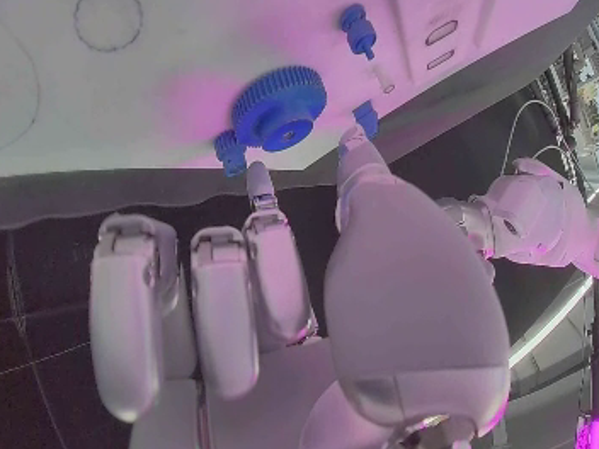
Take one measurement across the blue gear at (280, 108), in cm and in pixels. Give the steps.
Physical size ≈ 5.5 cm
Edges: (238, 137), (321, 82)
Apparent size = √((321 − 238)² + (137 − 82)²) = 100 px
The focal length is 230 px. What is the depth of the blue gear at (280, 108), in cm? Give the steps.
Distance = focal length × physical size / apparent size = 230 × 5.5 / 100 = 12.7 cm
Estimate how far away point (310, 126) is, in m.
0.145
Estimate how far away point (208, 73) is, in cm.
9.3
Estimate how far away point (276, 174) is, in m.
0.279
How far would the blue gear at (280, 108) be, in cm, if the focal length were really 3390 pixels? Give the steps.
Distance = focal length × physical size / apparent size = 3390 × 5.5 / 100 = 186.4 cm
